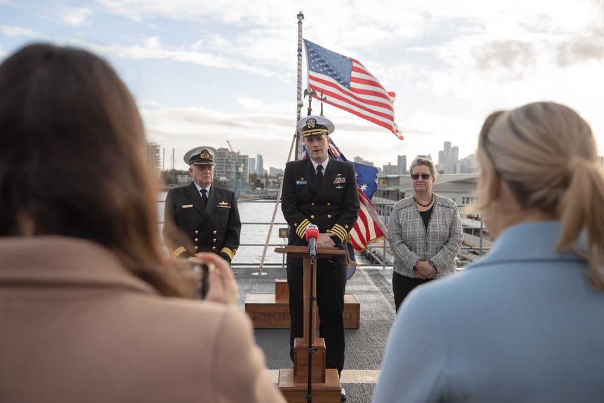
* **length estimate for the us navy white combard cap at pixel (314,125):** 1.0 feet.
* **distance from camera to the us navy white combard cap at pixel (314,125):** 15.9 feet.
